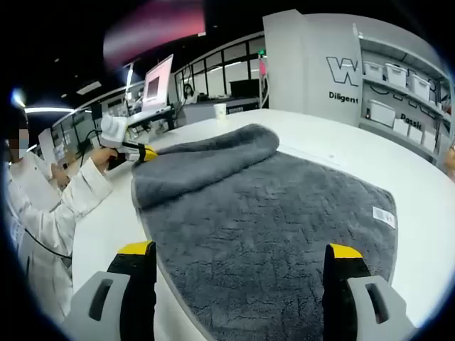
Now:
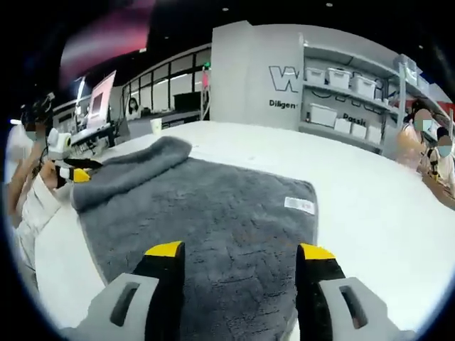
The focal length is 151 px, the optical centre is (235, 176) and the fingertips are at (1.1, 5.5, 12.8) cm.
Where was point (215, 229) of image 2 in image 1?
[315, 238]
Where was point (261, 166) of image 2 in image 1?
[343, 167]
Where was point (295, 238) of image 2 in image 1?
[382, 253]
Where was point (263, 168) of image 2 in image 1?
[346, 170]
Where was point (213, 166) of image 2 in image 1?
[298, 162]
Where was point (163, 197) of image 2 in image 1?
[251, 195]
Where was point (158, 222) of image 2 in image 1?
[249, 225]
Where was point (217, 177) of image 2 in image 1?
[304, 175]
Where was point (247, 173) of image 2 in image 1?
[333, 174]
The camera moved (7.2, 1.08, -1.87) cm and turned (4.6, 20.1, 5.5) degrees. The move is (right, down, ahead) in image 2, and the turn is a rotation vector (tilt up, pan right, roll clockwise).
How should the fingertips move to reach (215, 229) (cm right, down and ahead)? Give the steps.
In image 1: (315, 238)
Lens distortion: too large to triangulate
Estimated depth ≈ 18.8 cm
Right of the camera ≈ -2.6 cm
Down from the camera ≈ 6.8 cm
From the fingertips = (right, down, depth) - fingertips = (-2.6, 6.8, 18.8) - (1.1, 5.5, 12.8) = (-3.7, 1.3, 6.0) cm
Is that point where the fingertips would close? no
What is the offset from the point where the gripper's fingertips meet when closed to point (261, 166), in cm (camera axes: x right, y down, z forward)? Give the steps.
In image 1: (343, 167)
Lens distortion: too large to triangulate
Estimated depth ≈ 37.0 cm
Right of the camera ≈ 6.4 cm
Down from the camera ≈ -2.6 cm
From the fingertips = (right, down, depth) - fingertips = (6.4, -2.6, 37.0) - (1.1, 5.5, 12.8) = (5.3, -8.1, 24.2) cm
Is that point where the fingertips would close? no
